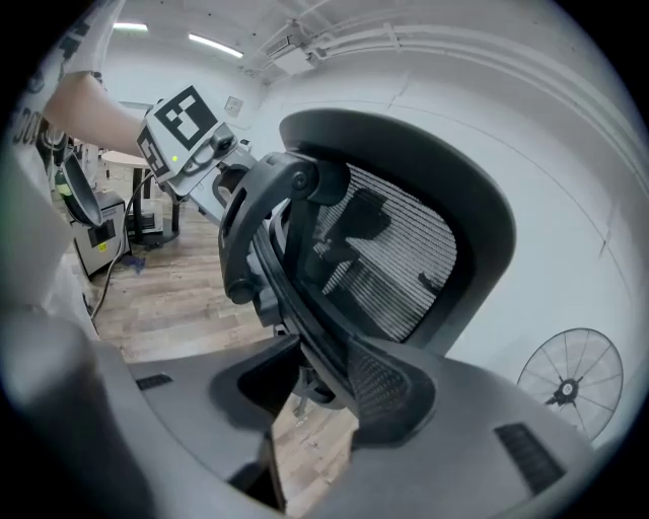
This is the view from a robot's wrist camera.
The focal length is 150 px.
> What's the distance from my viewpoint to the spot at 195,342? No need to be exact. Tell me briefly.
It's roughly 67 cm from the lens.
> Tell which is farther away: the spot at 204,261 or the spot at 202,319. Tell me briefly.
The spot at 204,261, by depth.
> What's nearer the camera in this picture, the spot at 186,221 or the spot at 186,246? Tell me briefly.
That would be the spot at 186,246.
